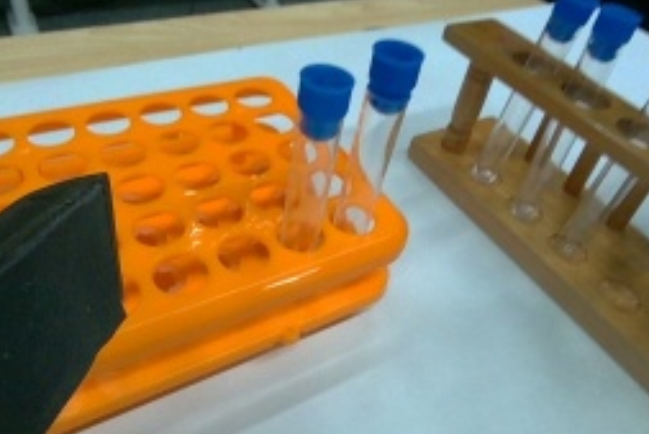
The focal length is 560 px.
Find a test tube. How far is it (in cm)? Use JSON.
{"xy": [324, 88], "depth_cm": 16.0}
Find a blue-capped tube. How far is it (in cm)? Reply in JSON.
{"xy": [578, 1], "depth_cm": 23.0}
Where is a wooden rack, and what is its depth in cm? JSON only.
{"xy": [604, 288], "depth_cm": 25.4}
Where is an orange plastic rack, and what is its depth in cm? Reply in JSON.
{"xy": [227, 296], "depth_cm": 17.9}
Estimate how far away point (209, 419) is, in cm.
19.5
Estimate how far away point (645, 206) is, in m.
0.331
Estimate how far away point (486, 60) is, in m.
0.263
